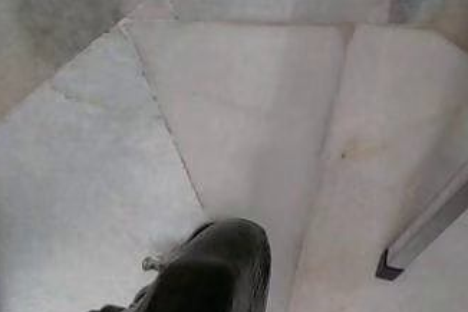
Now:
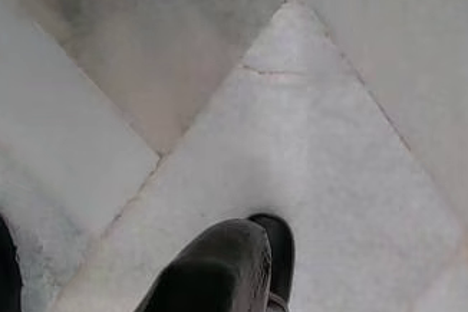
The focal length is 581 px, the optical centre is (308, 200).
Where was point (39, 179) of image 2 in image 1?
out of view
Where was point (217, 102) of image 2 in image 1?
[16, 116]
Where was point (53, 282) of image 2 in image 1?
out of view
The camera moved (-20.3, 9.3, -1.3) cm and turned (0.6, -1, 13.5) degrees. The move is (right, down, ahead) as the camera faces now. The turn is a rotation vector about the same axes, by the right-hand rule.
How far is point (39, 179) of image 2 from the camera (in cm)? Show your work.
Match in image 1: out of view, so can't triangulate
Estimated depth ≈ 60.1 cm
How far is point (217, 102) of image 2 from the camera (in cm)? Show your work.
Match in image 1: (16, 116)
Lens distortion: small
Without the rotation = (16, 116) rotated by (-0.6, 1, -13.5) degrees = (18, 191)
Shift in x = 18 - 217 = -199 px
Pixels from centre = 18 - 308 = -290 px
Depth = (focal length × move right - pixels from centre × move ahead) / shift = (581 × (-20.3) - (-290) × (-1.3)) / (-199) = (-11794.3 - 377) / (-199) = -12171.3 / (-199) = 61.2 cm
